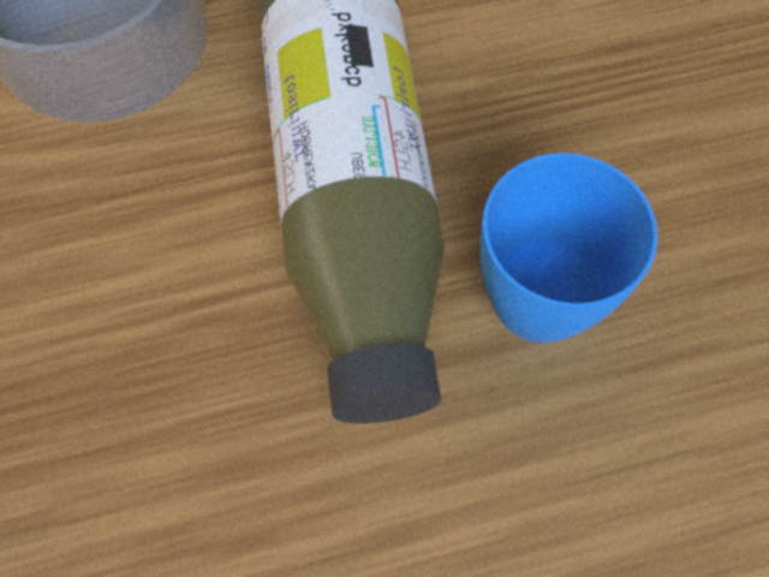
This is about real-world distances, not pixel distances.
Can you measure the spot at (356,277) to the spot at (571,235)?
76 millimeters.
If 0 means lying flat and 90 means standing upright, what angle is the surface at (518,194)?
85°.
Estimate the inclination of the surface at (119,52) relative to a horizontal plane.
90°.
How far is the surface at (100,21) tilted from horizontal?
0°.
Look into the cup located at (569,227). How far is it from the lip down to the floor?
40 millimeters.
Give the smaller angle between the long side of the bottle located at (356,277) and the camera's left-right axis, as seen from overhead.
82°.
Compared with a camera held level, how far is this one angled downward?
67°.
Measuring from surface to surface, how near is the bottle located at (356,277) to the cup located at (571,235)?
10 millimeters.
